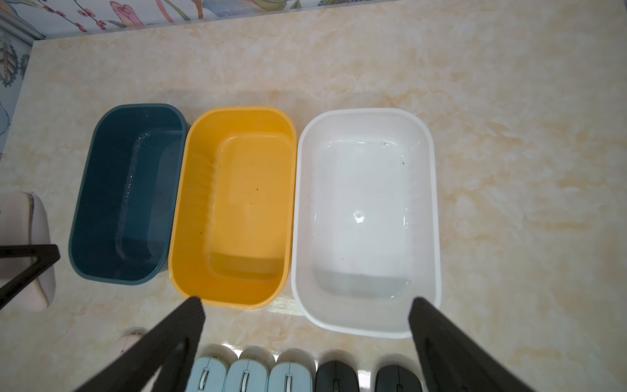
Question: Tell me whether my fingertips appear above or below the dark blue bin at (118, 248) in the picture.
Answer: Below.

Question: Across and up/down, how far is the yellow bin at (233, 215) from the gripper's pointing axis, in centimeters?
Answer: 11.7 to the left, then 10.3 down

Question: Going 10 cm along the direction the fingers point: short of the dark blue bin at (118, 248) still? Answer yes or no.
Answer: Yes.

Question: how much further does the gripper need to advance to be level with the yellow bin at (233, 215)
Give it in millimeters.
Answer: 230

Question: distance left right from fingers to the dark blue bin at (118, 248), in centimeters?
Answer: 31.5 to the left

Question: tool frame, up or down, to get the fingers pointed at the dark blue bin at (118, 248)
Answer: down

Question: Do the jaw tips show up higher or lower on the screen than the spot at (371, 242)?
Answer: Lower.

